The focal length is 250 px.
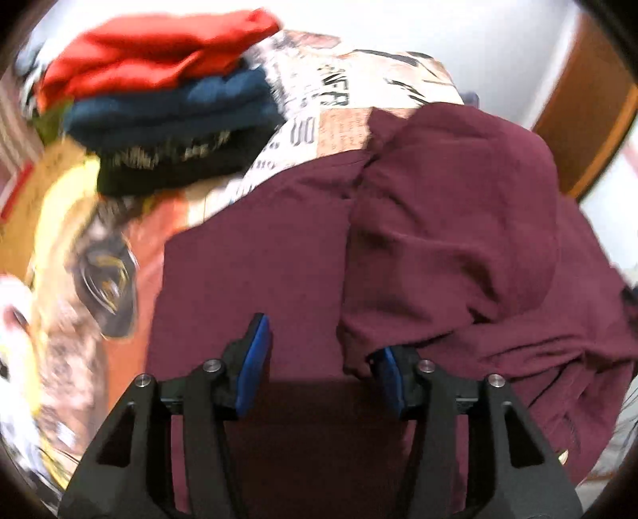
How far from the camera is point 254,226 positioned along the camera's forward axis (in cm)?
18.8

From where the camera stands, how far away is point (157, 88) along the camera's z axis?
143mm

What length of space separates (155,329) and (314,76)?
1.358ft

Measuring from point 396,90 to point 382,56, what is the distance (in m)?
0.371

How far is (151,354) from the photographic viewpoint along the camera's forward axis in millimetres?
138

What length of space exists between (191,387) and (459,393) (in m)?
0.089

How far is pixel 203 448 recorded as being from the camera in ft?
0.141

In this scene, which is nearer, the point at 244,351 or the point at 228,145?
the point at 244,351

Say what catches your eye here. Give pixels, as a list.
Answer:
- shirt [459,224]

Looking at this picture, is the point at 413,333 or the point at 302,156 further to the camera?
the point at 302,156

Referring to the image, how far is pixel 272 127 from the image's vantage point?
0.274m

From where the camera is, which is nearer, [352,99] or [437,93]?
[352,99]

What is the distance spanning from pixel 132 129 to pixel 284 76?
0.942 feet

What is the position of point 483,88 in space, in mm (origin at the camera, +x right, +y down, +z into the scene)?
(1179, -1226, 1150)

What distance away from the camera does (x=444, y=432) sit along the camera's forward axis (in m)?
0.047

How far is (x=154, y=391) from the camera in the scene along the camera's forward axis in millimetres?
62

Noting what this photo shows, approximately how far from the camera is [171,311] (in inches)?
6.11

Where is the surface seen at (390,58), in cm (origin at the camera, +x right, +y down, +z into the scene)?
(19.5, -55.5, 49.0)
